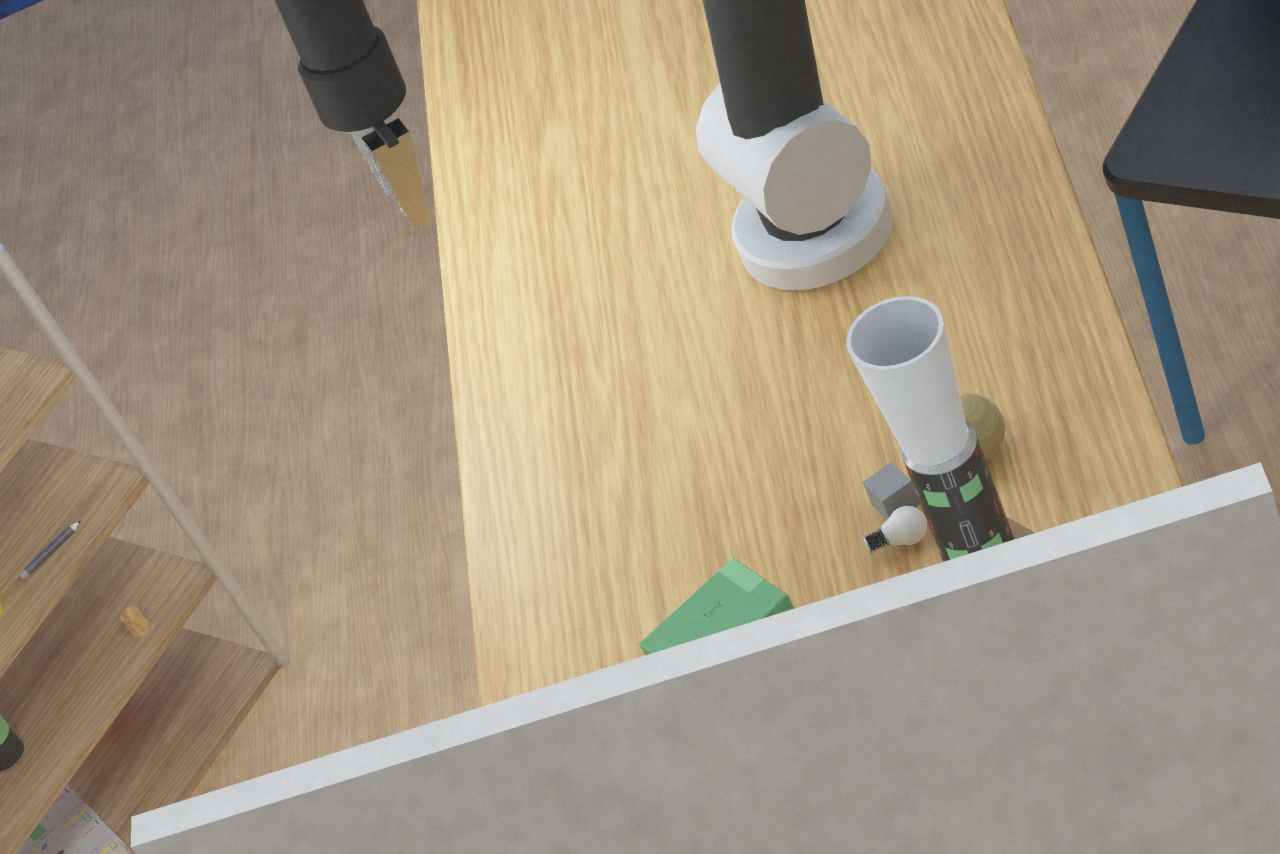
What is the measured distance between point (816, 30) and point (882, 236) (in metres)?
0.34

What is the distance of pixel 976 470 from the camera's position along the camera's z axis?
179.7 centimetres

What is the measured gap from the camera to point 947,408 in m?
1.75

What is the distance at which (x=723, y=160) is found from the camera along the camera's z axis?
2.30 meters

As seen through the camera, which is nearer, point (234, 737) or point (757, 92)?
point (757, 92)

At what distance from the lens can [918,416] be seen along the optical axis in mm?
1744

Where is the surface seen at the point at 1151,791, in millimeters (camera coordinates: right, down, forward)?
(279, 199, 1435)

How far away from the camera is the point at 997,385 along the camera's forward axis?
2.18m

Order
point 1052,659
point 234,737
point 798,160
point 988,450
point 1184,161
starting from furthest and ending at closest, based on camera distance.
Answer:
1. point 234,737
2. point 1184,161
3. point 798,160
4. point 988,450
5. point 1052,659

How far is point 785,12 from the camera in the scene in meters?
2.18

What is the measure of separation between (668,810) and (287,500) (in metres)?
2.42

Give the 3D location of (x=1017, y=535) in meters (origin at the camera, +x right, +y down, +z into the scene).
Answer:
(0.272, 0.078, 1.897)

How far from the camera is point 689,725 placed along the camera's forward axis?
4.433ft

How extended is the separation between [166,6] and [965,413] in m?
2.99

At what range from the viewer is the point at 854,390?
2.23 m

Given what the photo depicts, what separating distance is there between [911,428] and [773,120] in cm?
55.2

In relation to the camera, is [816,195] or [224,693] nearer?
[816,195]
